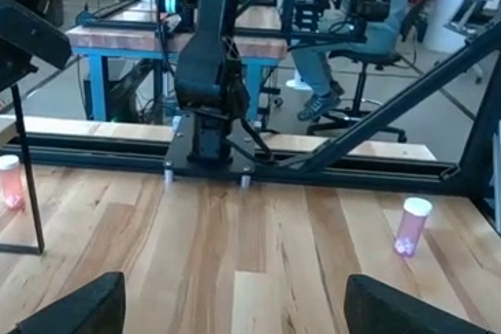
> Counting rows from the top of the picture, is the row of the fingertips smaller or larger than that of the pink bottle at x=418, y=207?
larger
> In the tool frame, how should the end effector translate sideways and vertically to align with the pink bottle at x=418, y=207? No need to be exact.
8 inches to the right, then 4 inches down
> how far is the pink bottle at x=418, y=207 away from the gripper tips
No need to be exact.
around 16 inches
